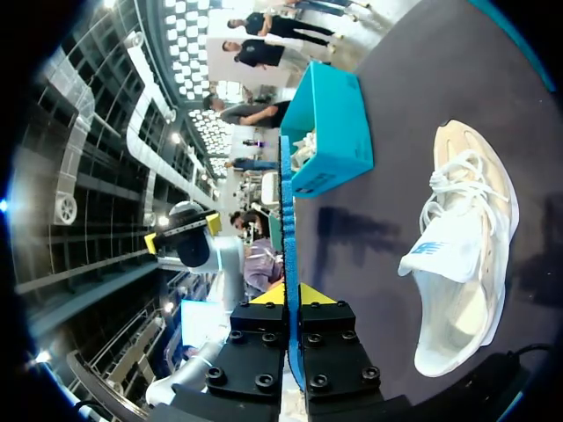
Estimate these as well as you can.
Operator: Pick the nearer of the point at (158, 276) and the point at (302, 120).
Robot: The point at (158, 276) and the point at (302, 120) differ in depth, and the closer of them is the point at (302, 120).
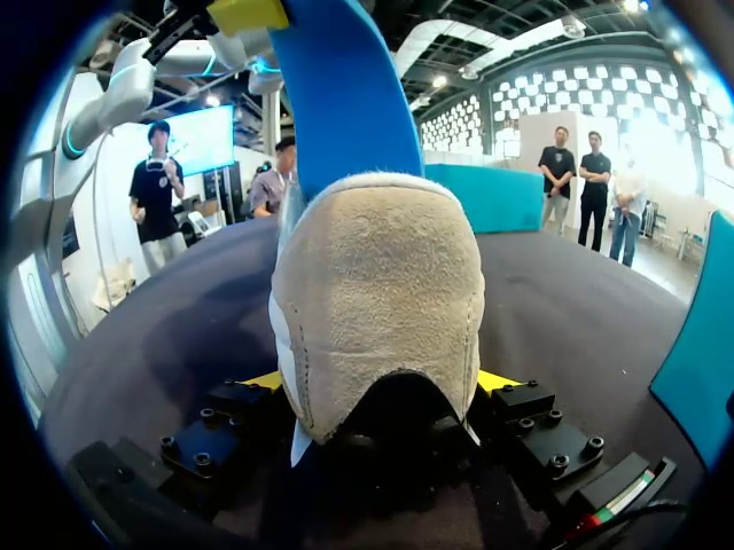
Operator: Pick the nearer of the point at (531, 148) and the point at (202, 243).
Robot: The point at (531, 148) and the point at (202, 243) differ in depth, and the closer of them is the point at (202, 243).
